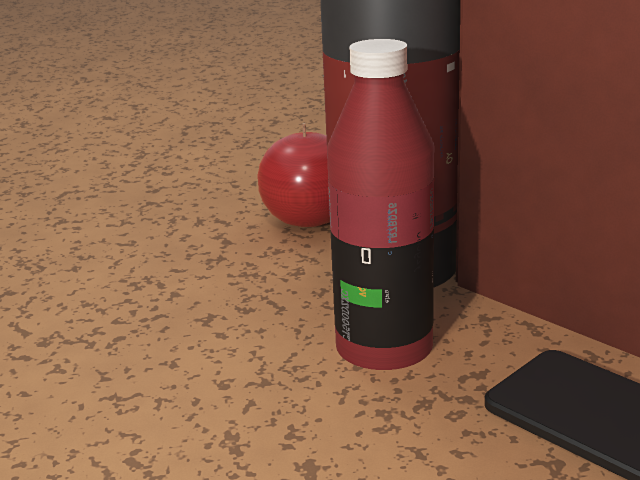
I want to know how far point (424, 398) is from the bottle near (381, 215). Round it.
10 centimetres
How far away does the bottle near (381, 215) sit from the point where this was shot? Round it.
50 centimetres
Which is nearer in depth, point (323, 250) or point (343, 265)?
point (343, 265)
Depth estimate for point (409, 235), please. Round it.
51 centimetres
How far back from the lens is point (510, 208)? Round it.
57 centimetres
From where this photo was taken, how far away is point (418, 21)? Round it.
55 centimetres
